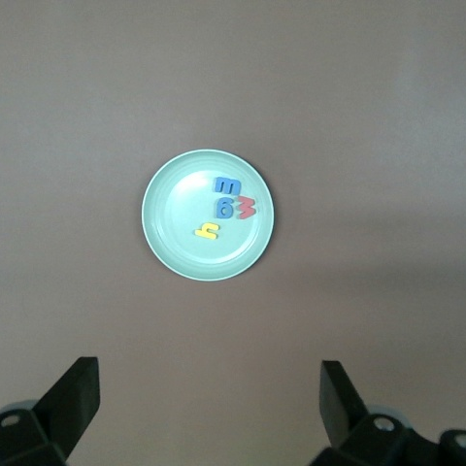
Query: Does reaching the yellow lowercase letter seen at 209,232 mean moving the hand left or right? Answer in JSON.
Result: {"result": "left"}
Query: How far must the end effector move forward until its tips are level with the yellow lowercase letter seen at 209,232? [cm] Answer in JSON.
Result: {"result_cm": 43.1}
